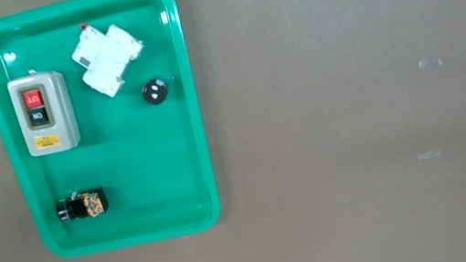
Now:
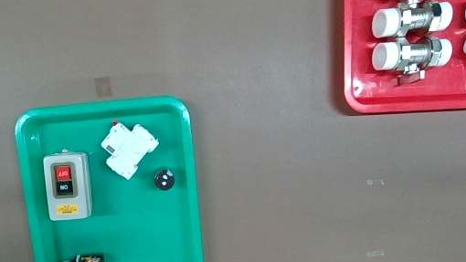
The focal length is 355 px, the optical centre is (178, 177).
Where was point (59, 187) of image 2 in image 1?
[32, 116]
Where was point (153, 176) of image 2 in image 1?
[141, 89]
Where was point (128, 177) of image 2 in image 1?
[112, 94]
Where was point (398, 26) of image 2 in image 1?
out of view
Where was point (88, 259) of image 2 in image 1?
[84, 196]
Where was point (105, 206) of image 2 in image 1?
[95, 133]
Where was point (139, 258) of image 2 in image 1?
[143, 188]
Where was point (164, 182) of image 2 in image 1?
[154, 94]
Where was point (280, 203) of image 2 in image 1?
[304, 104]
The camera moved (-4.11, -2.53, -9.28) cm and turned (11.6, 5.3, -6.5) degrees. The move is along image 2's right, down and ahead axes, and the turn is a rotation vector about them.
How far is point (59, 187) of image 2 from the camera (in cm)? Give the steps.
Match in image 1: (32, 116)
Lens distortion: small
With the camera's turn undone = (32, 116) rotated by (-11.6, -5.3, 6.5) degrees = (-1, 169)
Parallax in x = -1 − 59 = -60 px
Pixels from centre = -1 − 178 = -179 px
Depth = (focal length × move right − pixels from centre × move ahead) / parallax = (355 × (-4.11) − (-179) × (-9.28)) / (-60) = (-1459.05 − 1661.12) / (-60) = -3120.17 / (-60) = 52.0 cm
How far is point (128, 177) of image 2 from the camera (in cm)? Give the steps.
Match in image 1: (112, 94)
Lens distortion: small
With the camera's turn undone = (112, 94) rotated by (-11.6, -5.3, 6.5) degrees = (85, 158)
Parallax in x = 85 − 128 = -43 px
Pixels from centre = 85 − 178 = -93 px
Depth = (focal length × move right − pixels from centre × move ahead) / parallax = (355 × (-4.11) − (-93) × (-9.28)) / (-43) = (-1459.05 − 863.04) / (-43) = -2322.09 / (-43) = 54.0 cm
